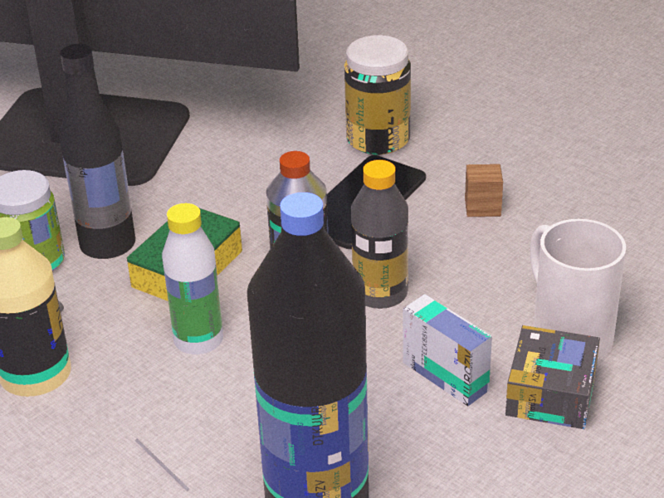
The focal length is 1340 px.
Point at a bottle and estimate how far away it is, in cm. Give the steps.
Location: (192, 282)
Edge pixels: (165, 282), (216, 275)
Size in pixels = √((216 - 165)² + (282 - 275)²) = 51 px
Physical size ≈ 4.7 cm
Depth = focal length × physical size / size in pixels = 1340 × 4.7 / 51 = 123.5 cm
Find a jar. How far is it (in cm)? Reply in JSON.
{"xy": [33, 212], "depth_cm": 134.1}
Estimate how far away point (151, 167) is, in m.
1.525
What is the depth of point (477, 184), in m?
1.423
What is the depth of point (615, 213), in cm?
144.8
